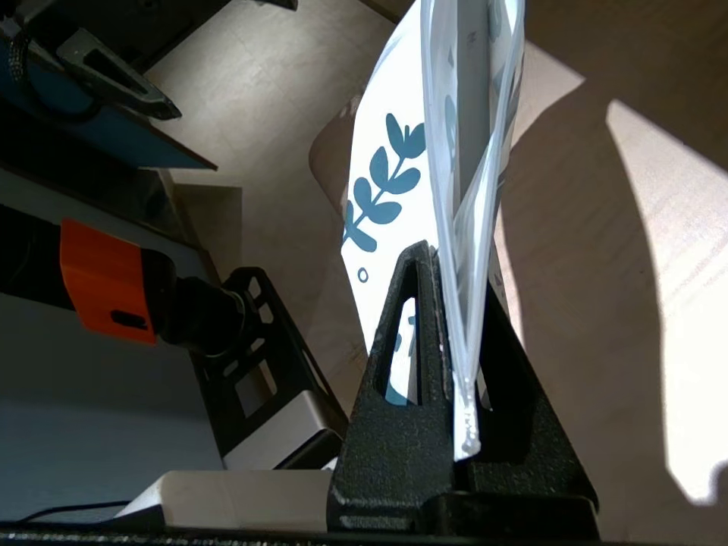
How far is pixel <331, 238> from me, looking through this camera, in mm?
1490

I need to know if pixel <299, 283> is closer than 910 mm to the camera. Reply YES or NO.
NO

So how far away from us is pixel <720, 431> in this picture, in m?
0.219

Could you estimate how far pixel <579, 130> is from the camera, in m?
0.313

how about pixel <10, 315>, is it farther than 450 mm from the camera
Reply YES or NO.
YES

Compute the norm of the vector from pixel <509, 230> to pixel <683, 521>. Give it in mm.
185

